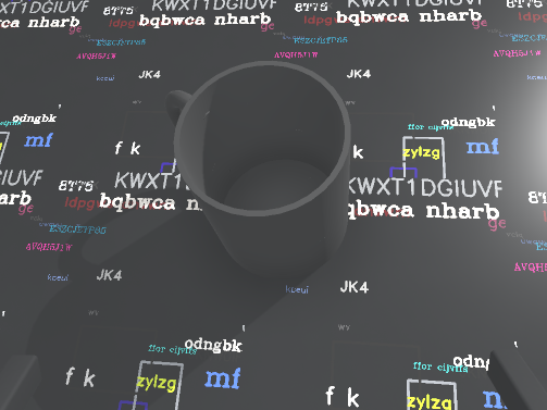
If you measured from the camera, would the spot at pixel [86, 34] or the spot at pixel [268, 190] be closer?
spot at pixel [268, 190]
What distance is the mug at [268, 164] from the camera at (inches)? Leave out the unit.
15.2
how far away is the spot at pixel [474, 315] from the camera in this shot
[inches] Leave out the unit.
13.2
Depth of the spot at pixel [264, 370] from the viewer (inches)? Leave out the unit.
13.2
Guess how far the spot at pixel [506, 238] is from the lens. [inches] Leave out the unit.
13.8
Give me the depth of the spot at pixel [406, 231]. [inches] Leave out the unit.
14.2
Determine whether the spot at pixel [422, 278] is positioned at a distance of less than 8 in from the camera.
No
